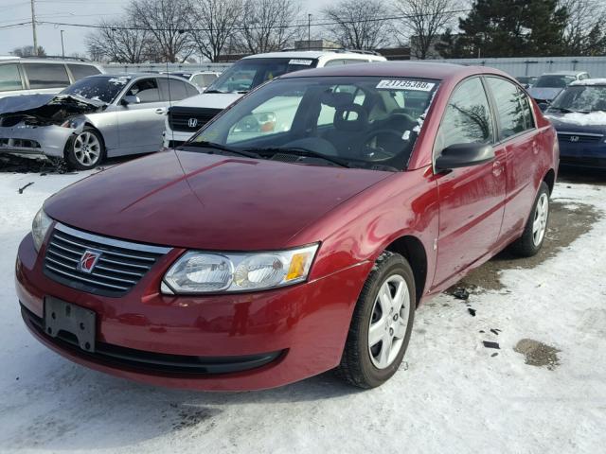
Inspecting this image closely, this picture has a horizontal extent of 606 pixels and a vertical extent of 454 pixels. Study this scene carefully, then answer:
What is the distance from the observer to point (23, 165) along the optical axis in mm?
9375

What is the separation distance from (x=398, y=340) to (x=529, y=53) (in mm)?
55360

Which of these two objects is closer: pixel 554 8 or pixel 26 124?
pixel 26 124

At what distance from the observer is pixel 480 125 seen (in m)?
3.92

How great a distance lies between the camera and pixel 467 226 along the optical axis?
140 inches

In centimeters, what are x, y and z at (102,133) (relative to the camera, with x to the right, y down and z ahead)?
(-326, -152, 950)

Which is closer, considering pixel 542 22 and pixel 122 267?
pixel 122 267

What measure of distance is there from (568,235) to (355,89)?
3.27 metres

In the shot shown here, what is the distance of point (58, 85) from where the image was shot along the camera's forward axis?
39.9 feet

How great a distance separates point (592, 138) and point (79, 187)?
25.4 ft

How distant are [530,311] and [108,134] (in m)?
7.65

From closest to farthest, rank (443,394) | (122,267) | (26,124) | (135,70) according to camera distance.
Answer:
(122,267)
(443,394)
(26,124)
(135,70)

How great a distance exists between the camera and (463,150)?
323 cm

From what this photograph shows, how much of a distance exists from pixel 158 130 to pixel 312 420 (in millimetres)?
8578

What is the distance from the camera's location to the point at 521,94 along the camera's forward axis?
15.9 feet

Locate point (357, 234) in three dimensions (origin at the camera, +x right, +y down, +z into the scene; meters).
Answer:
(0.24, 0.03, 2.63)

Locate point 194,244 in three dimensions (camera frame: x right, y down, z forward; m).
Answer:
(-0.45, 0.07, 2.40)

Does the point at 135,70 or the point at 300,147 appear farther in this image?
the point at 135,70

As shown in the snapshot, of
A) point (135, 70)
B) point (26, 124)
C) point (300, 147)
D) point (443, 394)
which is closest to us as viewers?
point (443, 394)

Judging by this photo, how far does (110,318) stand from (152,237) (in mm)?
370

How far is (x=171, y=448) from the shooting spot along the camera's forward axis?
8.05ft

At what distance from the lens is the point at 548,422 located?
2.67 meters

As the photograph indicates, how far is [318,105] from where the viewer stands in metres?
3.87
